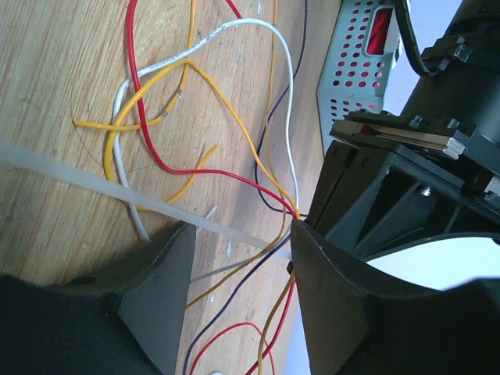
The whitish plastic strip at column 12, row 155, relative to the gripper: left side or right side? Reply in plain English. Left, no doubt.
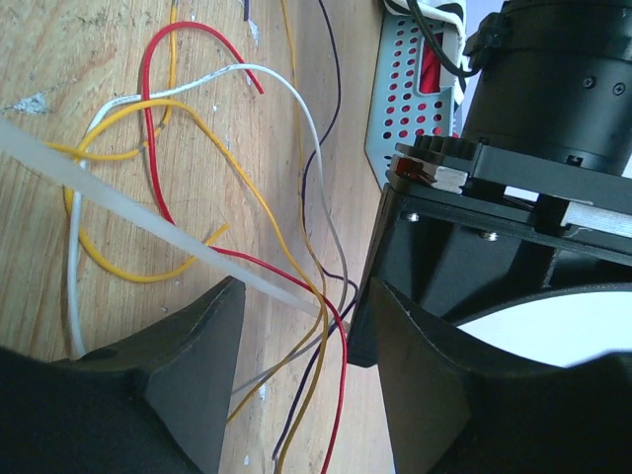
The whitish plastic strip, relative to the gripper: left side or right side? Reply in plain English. Left, no doubt.
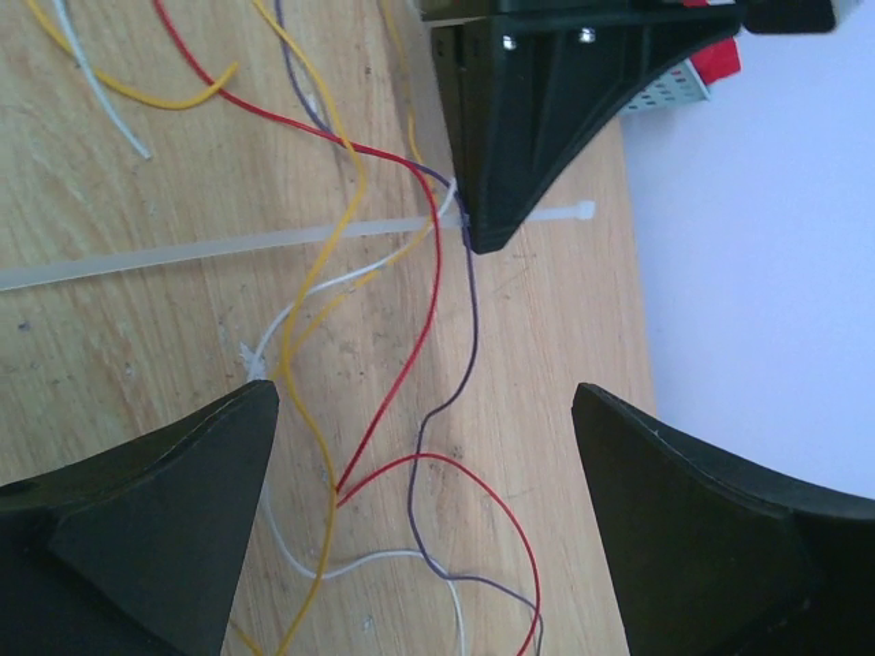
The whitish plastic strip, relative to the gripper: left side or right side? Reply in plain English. Left, no doubt.
